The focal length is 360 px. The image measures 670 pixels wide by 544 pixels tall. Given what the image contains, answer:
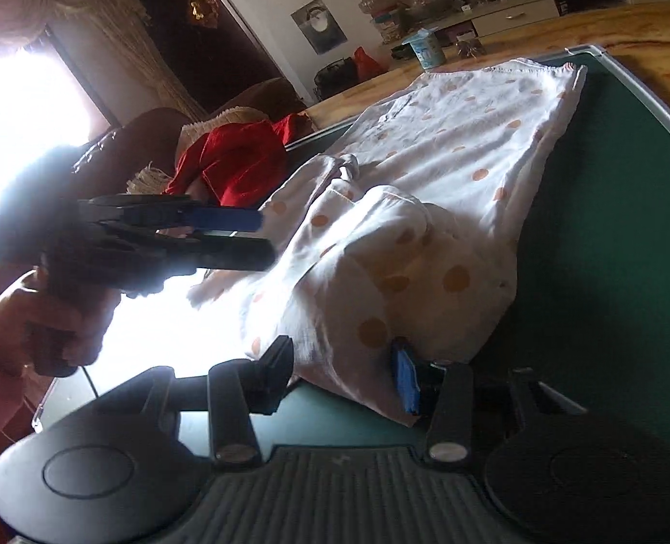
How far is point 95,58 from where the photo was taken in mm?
1907

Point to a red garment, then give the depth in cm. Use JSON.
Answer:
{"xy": [239, 161], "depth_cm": 49.1}

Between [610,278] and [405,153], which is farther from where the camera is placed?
[405,153]

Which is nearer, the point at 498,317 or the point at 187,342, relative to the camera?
the point at 498,317

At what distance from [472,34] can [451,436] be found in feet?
6.573

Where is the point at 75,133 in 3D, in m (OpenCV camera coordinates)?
(-1.828, -0.962, 1.922)

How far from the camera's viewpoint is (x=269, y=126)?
0.482 m

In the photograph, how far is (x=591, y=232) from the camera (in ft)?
0.525

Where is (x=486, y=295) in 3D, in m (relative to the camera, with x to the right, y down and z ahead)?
(0.068, 0.011, 0.152)

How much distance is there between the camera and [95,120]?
2035 mm

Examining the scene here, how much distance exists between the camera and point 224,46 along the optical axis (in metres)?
2.427

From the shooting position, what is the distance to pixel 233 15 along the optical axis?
2.032 m

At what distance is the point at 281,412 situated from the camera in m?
0.197

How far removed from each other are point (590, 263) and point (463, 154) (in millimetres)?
153

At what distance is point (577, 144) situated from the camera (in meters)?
0.210

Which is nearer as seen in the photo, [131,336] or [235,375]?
[235,375]

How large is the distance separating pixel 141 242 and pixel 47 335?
0.406 ft

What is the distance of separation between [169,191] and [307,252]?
16.10 inches

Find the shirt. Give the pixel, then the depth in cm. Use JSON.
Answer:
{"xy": [437, 161], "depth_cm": 28.3}
